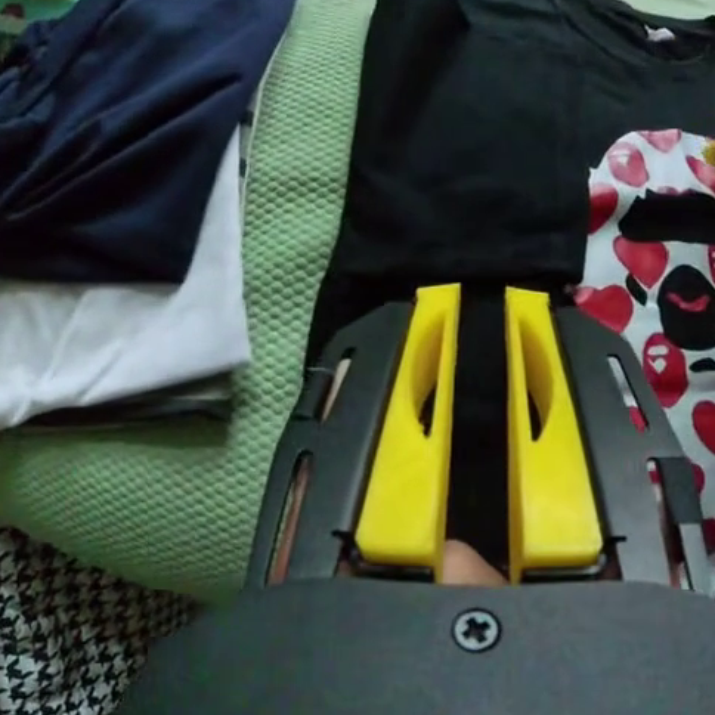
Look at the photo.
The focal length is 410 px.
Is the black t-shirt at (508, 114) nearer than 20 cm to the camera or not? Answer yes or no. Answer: no
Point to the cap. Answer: I don't see the cap anywhere in the frame.
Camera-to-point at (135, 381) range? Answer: 24.8 cm
